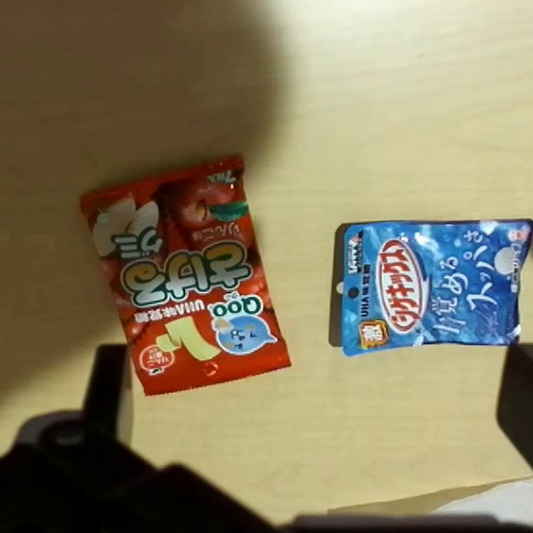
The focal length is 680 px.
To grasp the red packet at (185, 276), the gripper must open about 93mm.
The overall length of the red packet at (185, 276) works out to 144mm.
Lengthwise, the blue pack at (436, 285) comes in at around 118mm.
